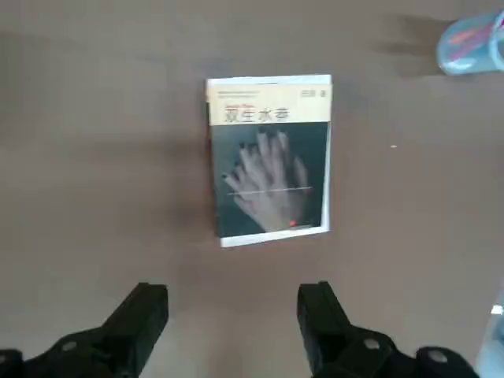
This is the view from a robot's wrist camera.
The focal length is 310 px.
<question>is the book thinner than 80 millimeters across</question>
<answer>No</answer>
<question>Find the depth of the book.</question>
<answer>I'd estimate 415 millimeters.</answer>
